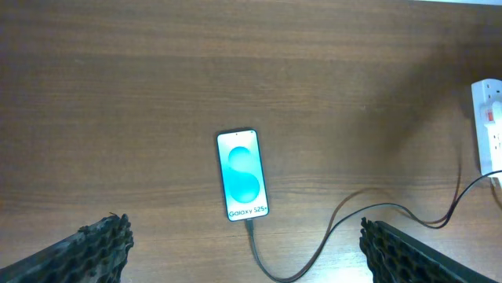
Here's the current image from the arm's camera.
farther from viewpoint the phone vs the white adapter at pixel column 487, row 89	the white adapter
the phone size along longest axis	16.0 centimeters
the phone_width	7.3 centimeters
